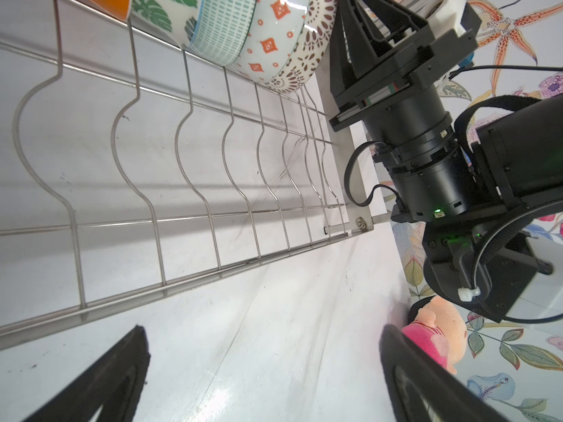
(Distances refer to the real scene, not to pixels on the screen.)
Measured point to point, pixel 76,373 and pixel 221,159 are 18 centimetres apart.
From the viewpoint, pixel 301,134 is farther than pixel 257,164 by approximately 7 centimetres.
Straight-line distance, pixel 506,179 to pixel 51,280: 30 centimetres.
